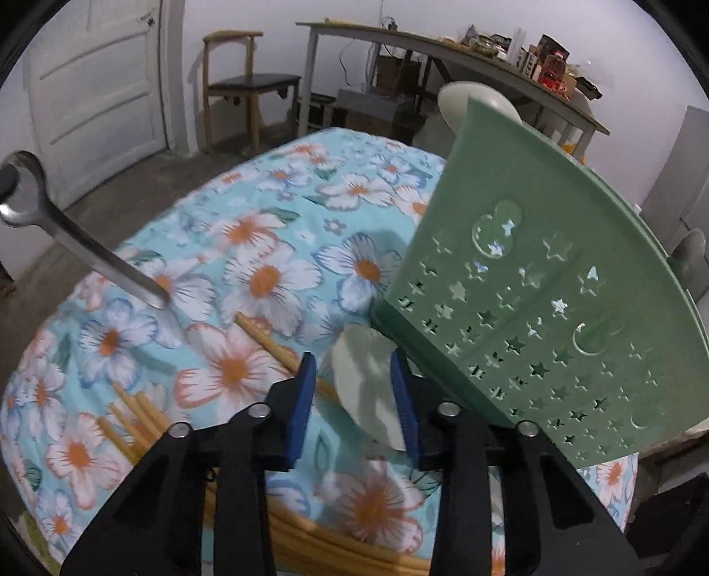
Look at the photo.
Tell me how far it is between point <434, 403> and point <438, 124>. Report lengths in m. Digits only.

1.33

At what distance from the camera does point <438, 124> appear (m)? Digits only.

1.05

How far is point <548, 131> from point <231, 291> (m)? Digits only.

2.06

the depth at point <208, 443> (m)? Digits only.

0.06

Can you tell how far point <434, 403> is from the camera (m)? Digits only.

0.08

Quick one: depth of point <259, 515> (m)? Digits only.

0.04

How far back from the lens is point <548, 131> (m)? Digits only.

1.22

